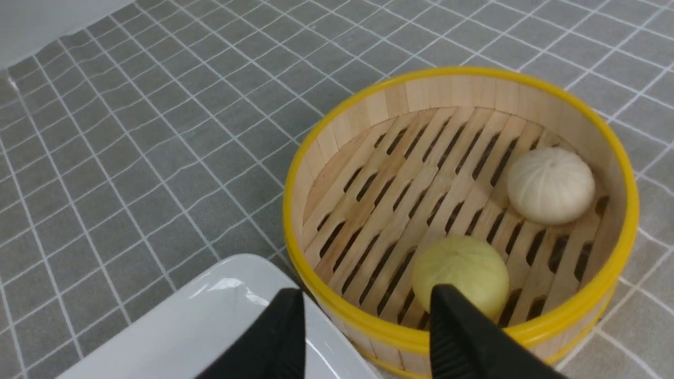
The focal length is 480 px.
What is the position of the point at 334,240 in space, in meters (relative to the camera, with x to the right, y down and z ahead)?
(-0.009, 0.031, 0.343)

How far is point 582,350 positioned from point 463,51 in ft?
1.031

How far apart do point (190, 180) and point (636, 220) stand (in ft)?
1.185

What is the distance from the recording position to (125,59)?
0.620 metres

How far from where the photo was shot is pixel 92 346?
0.357 metres

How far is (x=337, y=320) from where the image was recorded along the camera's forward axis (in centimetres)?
28.9

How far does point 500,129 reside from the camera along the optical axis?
37.7 centimetres

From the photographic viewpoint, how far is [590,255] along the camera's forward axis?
300 millimetres

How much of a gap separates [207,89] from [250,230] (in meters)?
0.219

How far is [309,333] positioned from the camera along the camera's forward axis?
0.312 metres

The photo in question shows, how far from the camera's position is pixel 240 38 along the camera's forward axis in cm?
59.6

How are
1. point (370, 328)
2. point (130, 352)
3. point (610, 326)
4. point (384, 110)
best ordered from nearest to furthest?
1. point (370, 328)
2. point (610, 326)
3. point (130, 352)
4. point (384, 110)

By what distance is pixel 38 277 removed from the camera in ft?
1.355

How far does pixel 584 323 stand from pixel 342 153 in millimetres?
211

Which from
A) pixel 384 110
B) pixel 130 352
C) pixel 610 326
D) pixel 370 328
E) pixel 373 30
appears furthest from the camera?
pixel 373 30

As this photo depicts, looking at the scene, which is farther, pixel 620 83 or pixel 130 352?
pixel 620 83

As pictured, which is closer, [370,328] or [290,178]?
[370,328]

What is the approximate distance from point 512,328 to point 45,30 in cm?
73.6

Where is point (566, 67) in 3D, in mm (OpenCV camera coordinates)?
(203, -121, 443)

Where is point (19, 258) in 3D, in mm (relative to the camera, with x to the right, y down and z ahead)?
(-295, 55, 431)

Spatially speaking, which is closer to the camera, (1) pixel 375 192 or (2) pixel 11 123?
(1) pixel 375 192

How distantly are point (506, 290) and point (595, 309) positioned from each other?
0.152 ft

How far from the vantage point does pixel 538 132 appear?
367mm
